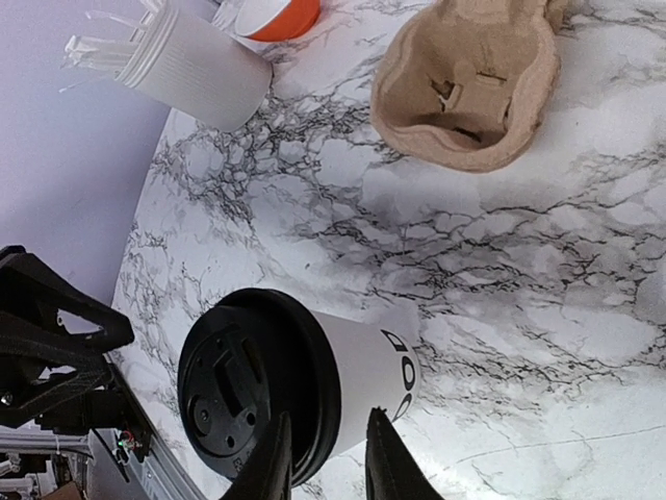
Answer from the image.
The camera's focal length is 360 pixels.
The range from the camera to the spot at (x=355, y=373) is 13 cm.
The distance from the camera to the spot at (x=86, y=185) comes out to 55 cm.
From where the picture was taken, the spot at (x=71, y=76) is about 48 cm away.
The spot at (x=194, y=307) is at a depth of 38 cm.
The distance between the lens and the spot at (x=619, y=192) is 15 cm.
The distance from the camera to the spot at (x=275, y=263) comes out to 31 cm.
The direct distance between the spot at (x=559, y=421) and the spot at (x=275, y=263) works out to 24 cm.
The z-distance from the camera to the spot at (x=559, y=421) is 14 cm.
